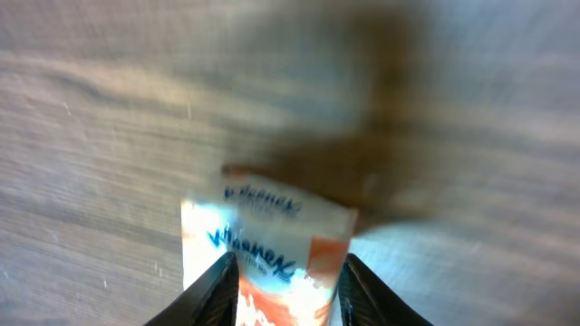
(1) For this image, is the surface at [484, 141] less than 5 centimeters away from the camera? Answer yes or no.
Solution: No
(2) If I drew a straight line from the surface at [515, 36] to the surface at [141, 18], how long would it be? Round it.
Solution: 11 centimeters
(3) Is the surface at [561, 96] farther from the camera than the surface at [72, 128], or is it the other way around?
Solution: The surface at [72, 128]
